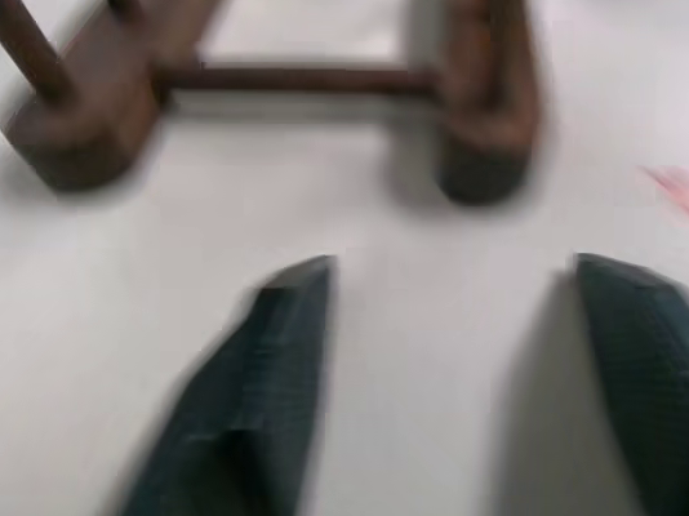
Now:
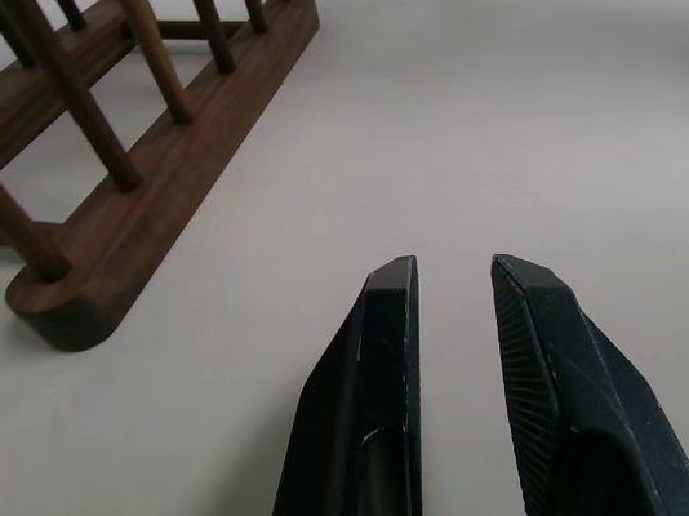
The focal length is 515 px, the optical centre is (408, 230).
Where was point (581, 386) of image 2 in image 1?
on the gripper
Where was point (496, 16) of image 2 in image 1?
out of view
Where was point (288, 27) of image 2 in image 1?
out of view
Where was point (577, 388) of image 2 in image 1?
on the gripper
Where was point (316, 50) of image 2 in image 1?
out of view
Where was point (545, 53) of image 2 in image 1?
out of view
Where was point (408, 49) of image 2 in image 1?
out of view
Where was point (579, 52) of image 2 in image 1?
out of view
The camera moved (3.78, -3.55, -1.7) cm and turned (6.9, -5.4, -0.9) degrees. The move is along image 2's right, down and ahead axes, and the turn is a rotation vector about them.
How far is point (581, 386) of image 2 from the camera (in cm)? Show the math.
Same point in image 1: it moves with the camera, so can't triangulate
Estimated depth ≈ 6.3 cm
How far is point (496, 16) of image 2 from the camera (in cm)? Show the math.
Same point in image 1: out of view, so can't triangulate
Estimated depth ≈ 27.5 cm
